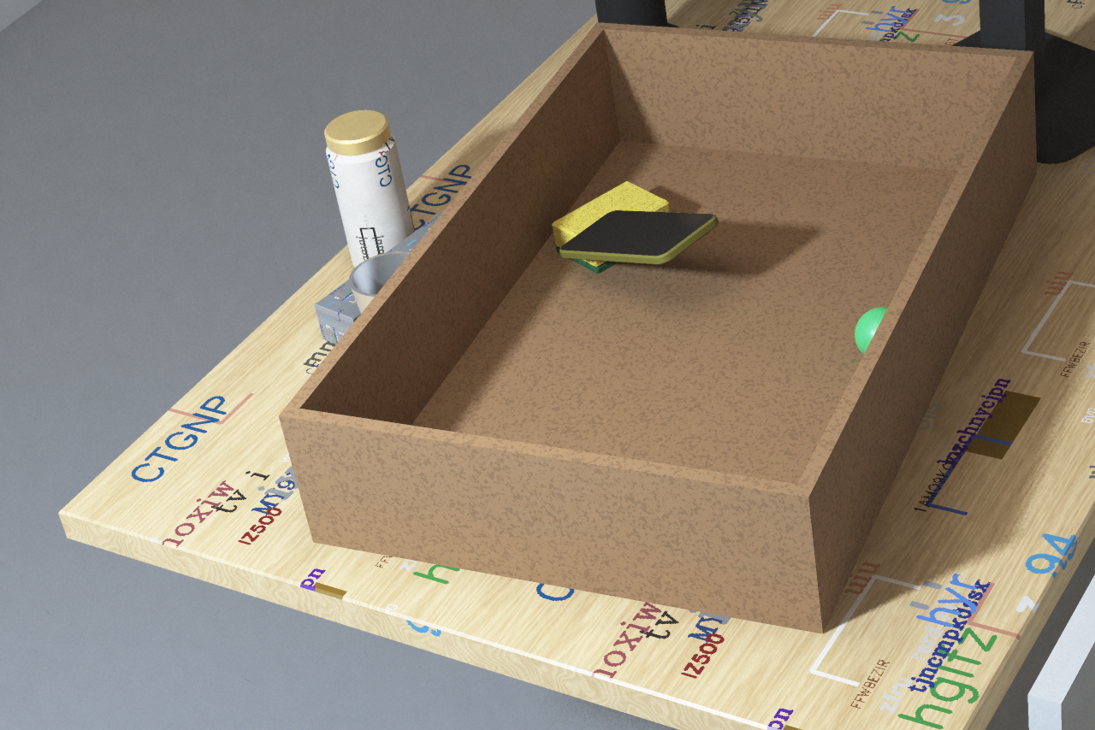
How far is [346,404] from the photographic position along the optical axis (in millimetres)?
1669

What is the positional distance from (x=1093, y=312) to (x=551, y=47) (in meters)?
2.39

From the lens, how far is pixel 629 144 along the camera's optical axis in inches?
81.74

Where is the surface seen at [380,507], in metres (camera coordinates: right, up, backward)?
(-0.121, -0.103, -1.617)

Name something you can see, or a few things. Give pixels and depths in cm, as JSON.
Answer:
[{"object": "jar", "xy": [368, 183], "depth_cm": 189.7}]

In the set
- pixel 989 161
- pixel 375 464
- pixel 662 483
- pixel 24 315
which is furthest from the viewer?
pixel 24 315

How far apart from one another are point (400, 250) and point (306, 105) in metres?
2.15

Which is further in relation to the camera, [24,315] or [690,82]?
[24,315]

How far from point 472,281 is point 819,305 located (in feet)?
0.94

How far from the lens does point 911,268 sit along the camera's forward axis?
163.4 cm

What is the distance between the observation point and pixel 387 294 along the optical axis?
1.71m

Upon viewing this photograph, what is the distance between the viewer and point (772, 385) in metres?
1.74

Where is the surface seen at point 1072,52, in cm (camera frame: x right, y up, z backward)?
(48.9, 29.1, -207.7)

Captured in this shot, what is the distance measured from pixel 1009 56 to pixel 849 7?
394 millimetres

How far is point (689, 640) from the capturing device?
152.4cm

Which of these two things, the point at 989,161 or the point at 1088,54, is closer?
the point at 989,161

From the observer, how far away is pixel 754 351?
70.06 inches

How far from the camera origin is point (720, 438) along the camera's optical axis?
66.76 inches
